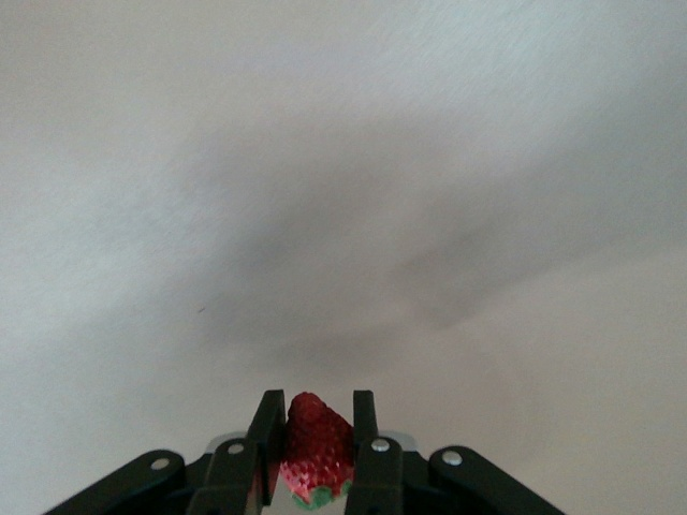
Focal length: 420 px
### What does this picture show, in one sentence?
A black two-fingered gripper has a red strawberry between its jaws, in front of a plain, pale surface with soft shadows.

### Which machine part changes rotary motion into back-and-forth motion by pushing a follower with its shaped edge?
A cam

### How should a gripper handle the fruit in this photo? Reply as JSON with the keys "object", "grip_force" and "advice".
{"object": "strawberry", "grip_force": "light", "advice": "Squeeze gently and move slowly, since the soft flesh bruises easily."}

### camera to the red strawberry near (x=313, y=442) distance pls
Depth: 0.144m.

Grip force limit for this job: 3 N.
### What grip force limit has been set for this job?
3 N

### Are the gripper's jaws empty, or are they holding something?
The jaws are holding something between them.

